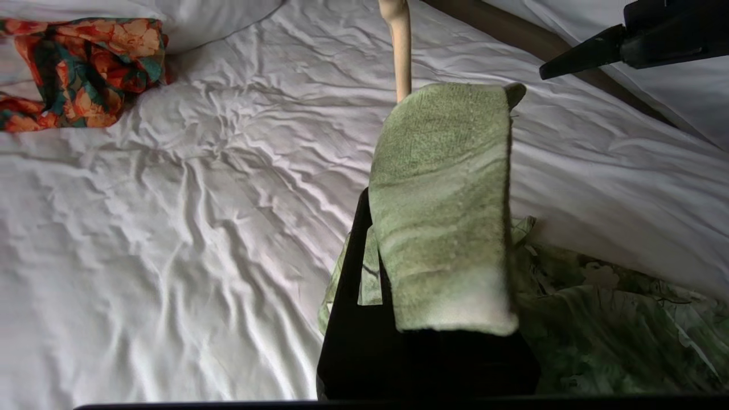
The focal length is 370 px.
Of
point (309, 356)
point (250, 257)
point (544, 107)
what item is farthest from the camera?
point (544, 107)

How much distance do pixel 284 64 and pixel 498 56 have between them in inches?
17.32

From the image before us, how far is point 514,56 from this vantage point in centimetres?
73.5

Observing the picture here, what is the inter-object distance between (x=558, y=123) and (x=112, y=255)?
2.434 feet

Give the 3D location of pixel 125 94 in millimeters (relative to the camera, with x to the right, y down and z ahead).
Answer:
(-494, -242, 759)

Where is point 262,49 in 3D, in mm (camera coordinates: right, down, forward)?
(-226, -359, 818)

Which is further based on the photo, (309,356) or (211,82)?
(211,82)

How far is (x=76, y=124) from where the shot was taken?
0.745 metres

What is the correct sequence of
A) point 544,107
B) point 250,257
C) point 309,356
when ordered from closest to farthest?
point 309,356, point 250,257, point 544,107

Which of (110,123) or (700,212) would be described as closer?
(700,212)

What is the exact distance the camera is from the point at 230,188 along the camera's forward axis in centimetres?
60.4

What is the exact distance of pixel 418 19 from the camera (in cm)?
82.7

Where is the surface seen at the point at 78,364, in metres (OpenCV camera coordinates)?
(-0.355, 0.190, 0.458)

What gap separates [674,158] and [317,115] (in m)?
0.584

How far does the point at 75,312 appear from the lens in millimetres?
495

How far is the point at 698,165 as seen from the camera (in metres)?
0.556

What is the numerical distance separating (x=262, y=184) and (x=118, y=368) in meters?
0.313

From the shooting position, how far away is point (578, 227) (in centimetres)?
51.0

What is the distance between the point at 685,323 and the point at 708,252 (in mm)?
123

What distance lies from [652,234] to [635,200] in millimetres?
55

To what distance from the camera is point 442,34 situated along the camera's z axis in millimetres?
789

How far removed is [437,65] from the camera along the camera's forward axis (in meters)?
0.731

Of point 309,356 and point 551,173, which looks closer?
point 309,356
